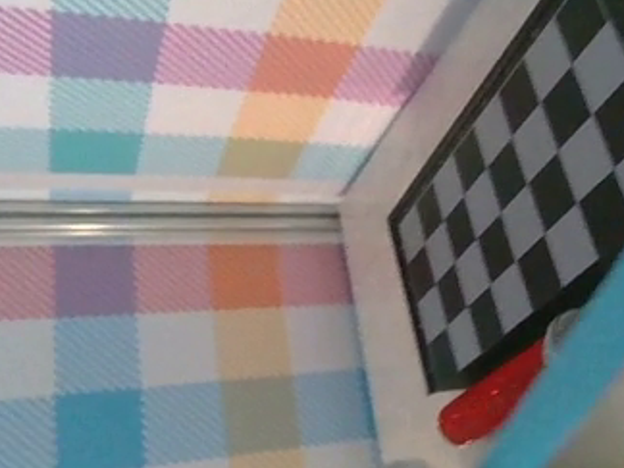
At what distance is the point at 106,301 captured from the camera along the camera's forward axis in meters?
0.91

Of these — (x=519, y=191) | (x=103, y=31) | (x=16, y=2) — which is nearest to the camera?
(x=519, y=191)

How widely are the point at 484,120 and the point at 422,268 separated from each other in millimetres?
159

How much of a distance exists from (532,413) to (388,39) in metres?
0.52

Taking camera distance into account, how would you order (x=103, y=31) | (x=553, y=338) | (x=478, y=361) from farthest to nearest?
(x=103, y=31), (x=478, y=361), (x=553, y=338)

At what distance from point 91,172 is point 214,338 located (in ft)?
0.77

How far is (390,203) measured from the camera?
832 mm

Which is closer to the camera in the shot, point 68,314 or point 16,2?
point 16,2

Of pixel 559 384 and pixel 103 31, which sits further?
pixel 103 31

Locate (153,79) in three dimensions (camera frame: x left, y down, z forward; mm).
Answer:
(144, -143, 725)

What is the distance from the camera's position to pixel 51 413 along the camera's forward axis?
844 mm

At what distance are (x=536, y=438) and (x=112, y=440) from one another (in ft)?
2.28

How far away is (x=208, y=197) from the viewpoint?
37.40 inches

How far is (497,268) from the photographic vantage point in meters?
0.55

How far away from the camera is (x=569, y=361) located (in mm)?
214

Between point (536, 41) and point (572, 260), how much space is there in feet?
0.50

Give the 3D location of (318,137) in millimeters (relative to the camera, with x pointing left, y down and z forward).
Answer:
(-10, -107, 851)

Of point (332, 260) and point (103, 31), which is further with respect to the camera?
point (332, 260)

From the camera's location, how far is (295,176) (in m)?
0.93

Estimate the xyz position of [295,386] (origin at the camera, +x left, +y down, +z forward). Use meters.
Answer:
(0.017, 0.184, 0.928)

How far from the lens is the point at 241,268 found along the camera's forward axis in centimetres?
97.2

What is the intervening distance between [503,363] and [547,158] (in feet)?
0.56

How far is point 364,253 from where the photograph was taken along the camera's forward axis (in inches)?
35.48
